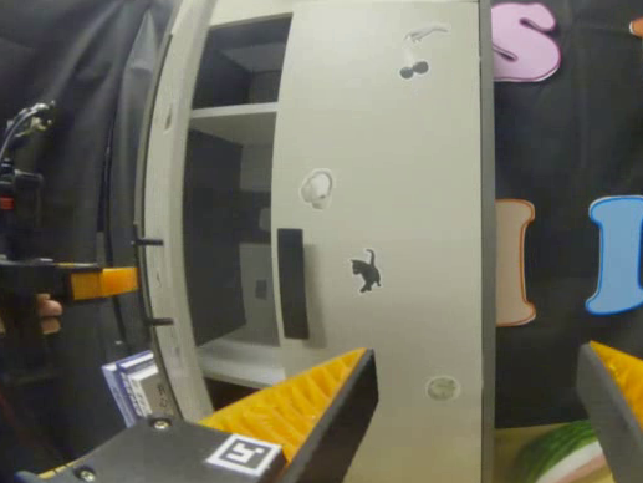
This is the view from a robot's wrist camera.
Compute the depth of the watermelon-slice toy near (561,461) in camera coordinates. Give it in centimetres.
54.2 cm or so.

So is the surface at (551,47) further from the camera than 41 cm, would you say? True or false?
True.

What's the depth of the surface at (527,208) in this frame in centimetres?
About 72.3 cm from the camera.

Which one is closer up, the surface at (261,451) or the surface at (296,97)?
Closer: the surface at (261,451)

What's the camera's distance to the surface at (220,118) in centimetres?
I'd say 59.6 cm.

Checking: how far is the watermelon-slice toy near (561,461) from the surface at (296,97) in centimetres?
It's about 81.7 cm.

